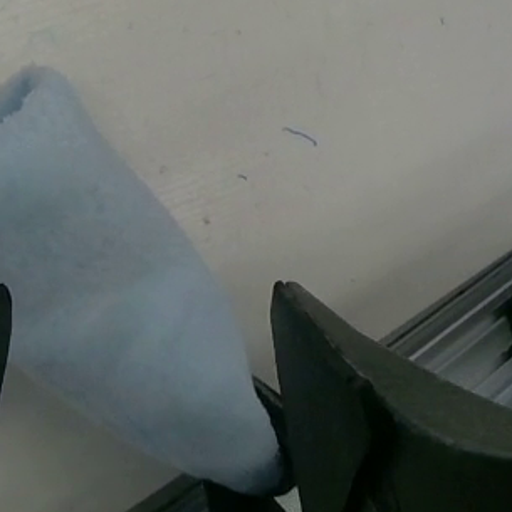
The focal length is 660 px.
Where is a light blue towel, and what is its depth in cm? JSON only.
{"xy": [125, 326], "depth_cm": 23.5}
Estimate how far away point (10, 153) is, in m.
0.23
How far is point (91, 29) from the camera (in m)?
0.31
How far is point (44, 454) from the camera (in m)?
0.30
